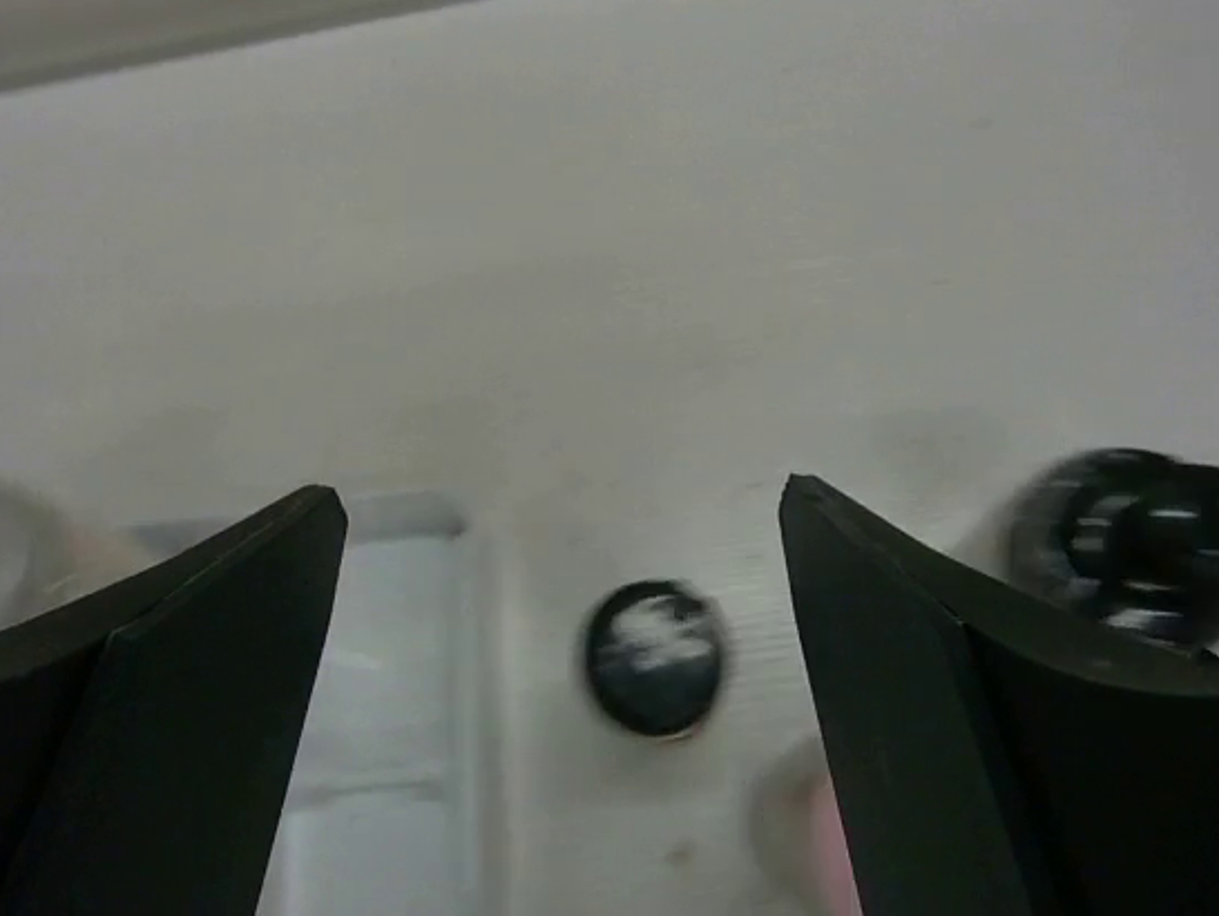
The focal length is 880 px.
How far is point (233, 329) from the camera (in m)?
0.418
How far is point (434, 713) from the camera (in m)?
0.333
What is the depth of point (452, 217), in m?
0.429
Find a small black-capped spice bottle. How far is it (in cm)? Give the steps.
Location: (657, 635)
Edge pixels: (654, 581), (654, 736)
Size in pixels = 736 − 581 = 155 px
True size ≈ 4.2 cm
Distance from the camera = focal length × true size / size in pixels = 880 × 4.2 / 155 = 23.8 cm
